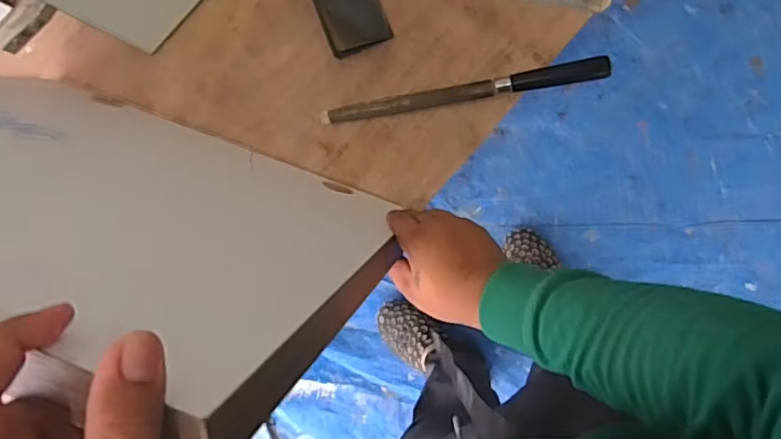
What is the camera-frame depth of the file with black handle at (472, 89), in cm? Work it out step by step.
Opposite edges: (326, 116), (612, 66)
True size across the view ≈ 32.8 cm
Apparent size = √((612 − 326)² + (116 − 66)²) = 290 px
Focal length ≈ 580 px
Distance = focal length × true size ÷ apparent size = 580 × 32.8 ÷ 290 = 65.6 cm
